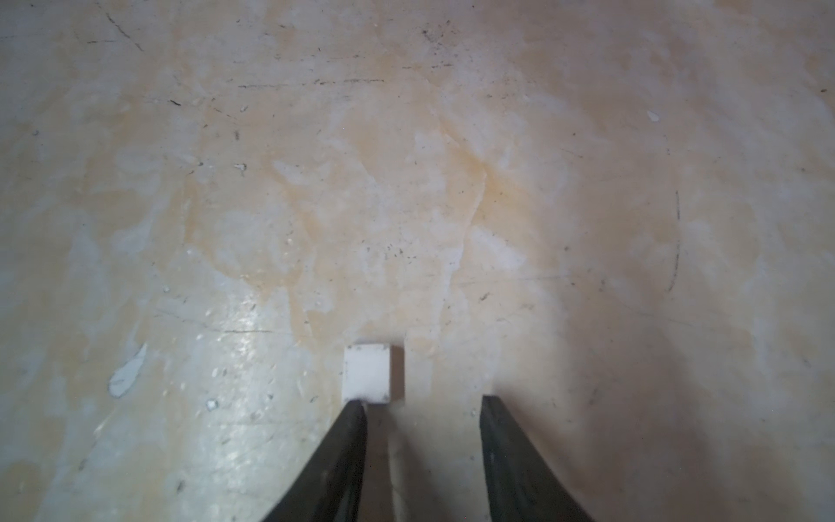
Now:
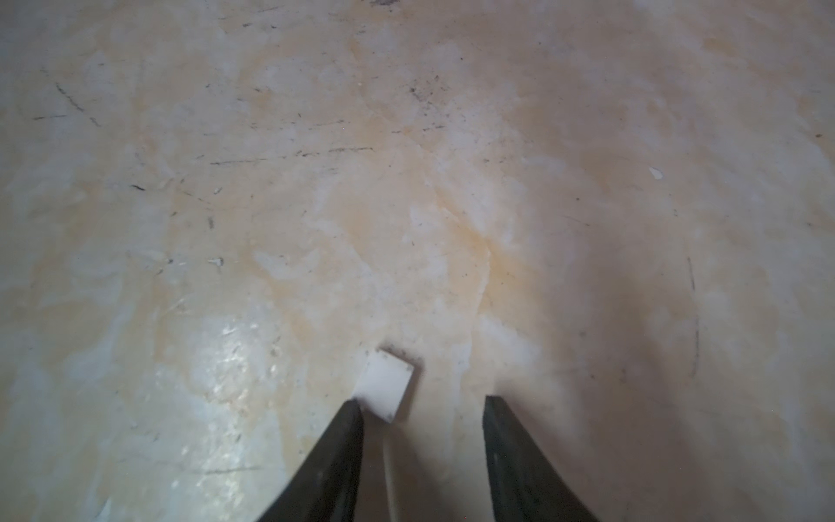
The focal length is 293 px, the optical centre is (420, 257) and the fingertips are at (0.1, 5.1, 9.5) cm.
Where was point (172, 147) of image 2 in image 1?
[205, 71]
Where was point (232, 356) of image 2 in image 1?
[251, 243]
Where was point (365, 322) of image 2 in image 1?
[368, 224]
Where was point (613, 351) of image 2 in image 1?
[594, 265]
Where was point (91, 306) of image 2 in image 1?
[133, 195]
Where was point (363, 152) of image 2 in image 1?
[375, 84]
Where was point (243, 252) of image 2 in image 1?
[264, 161]
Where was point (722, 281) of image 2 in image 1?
[707, 213]
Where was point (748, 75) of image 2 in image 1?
[758, 32]
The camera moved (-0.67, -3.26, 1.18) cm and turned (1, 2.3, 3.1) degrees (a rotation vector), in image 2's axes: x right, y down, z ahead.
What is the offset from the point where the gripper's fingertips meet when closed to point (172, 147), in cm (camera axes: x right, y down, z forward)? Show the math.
Same point in image 1: (205, 71)
Lens distortion: small, but non-square pixels can throw off triangulation
Depth by eye ≈ 13.4 cm
Right of the camera ≈ -11.4 cm
Down from the camera ≈ -4.7 cm
Offset = (right, down, depth) - fingertips = (-11.4, -4.7, 13.4) - (0.1, 5.1, 9.5) = (-11.5, -9.8, 3.9) cm
If I closed now, would that point be between the fingertips? no
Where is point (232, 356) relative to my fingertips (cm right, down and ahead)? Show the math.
Same point in image 1: (251, 243)
Lens distortion: small
Corrected for the turn = (251, 243) rotated by (-1, -2.3, -3.1) degrees = (235, 258)
Shift in y = 258 - 356 = -98 px
Pixels from centre = 258 - 257 = 1 px
Depth = (focal length * move down - pixels from centre * move ahead) / shift = (293 * (-3.26) - 1 * 1.18) / (-98) = (-955.18 - 1.18) / (-98) = -956.36 / (-98) = 9.8 cm
Right of the camera ≈ -6.3 cm
Down from the camera ≈ 3.1 cm
Offset = (right, down, depth) - fingertips = (-6.3, 3.1, 9.8) - (0.1, 5.1, 9.5) = (-6.4, -2.0, 0.3) cm
If I closed now, would that point be between the fingertips? no
